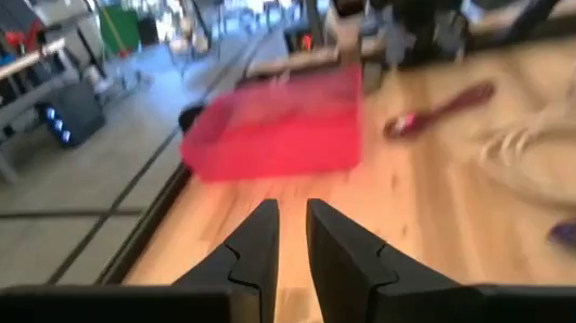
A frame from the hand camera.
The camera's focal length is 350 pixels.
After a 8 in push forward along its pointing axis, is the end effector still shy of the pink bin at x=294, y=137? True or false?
true

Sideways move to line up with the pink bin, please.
1 in to the right

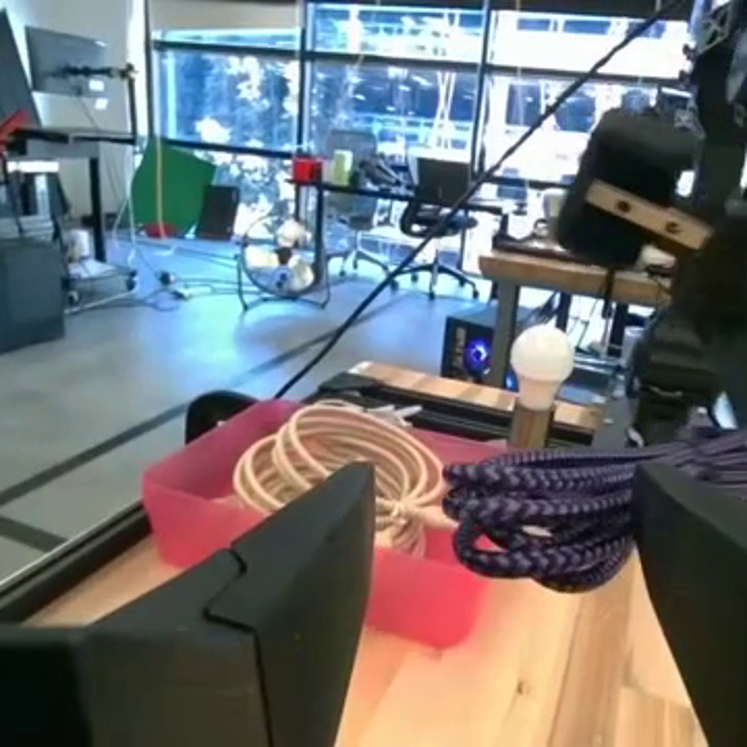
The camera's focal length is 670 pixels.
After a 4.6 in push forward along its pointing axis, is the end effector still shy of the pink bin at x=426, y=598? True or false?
true

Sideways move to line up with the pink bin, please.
1 in to the left

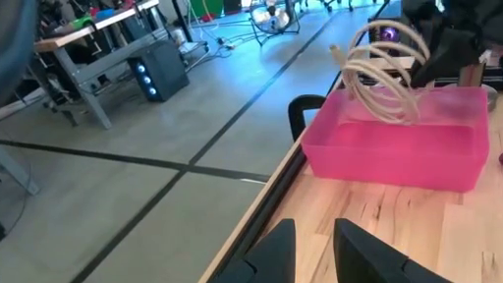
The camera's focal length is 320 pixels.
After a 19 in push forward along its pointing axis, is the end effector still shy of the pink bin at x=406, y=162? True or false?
false

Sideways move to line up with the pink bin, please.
6 in to the right

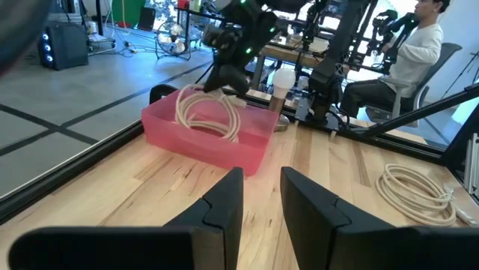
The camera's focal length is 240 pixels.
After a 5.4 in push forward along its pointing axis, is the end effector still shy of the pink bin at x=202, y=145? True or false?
true

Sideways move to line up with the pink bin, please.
3 in to the left

